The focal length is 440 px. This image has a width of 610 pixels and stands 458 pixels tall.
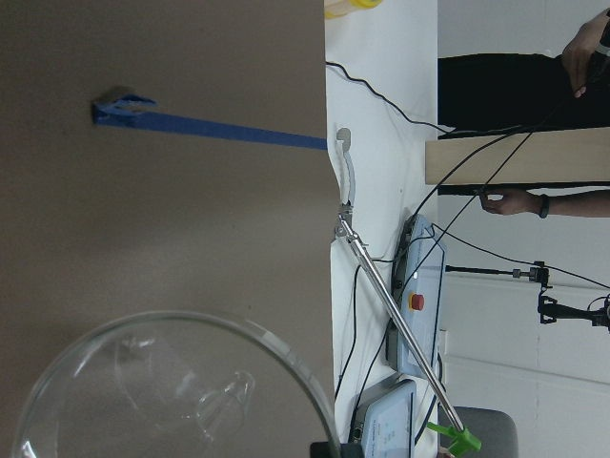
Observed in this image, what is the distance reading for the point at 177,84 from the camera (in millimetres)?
254

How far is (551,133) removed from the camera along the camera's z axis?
0.834 metres

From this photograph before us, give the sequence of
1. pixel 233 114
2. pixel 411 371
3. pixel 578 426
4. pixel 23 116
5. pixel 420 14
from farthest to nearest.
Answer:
pixel 578 426 → pixel 420 14 → pixel 411 371 → pixel 233 114 → pixel 23 116

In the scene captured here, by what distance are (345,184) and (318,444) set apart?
51.2cm

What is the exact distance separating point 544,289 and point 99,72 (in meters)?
1.127

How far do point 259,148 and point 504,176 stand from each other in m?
0.720

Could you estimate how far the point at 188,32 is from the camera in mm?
260

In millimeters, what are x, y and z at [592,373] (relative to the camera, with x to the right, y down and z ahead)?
(1360, 675, 2083)

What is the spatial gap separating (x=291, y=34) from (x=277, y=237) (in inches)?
6.24

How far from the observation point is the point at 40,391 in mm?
194

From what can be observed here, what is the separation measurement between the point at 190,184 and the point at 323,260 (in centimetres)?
16.6

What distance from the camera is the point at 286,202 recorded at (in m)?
0.344

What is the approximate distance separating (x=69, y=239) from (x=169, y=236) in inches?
2.26

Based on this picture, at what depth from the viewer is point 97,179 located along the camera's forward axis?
215mm

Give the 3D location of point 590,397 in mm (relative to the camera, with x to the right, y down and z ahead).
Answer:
(1352, 789, 2083)

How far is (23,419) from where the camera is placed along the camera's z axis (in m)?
0.188

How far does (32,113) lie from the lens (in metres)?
0.189

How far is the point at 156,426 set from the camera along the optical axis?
229mm

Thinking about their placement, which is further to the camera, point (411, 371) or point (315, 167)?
point (411, 371)

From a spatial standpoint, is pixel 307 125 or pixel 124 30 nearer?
pixel 124 30

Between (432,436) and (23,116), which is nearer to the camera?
(23,116)

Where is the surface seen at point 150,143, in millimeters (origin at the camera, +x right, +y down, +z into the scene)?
(-84, -47, 240)

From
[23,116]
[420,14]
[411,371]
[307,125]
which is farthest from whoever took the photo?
[420,14]
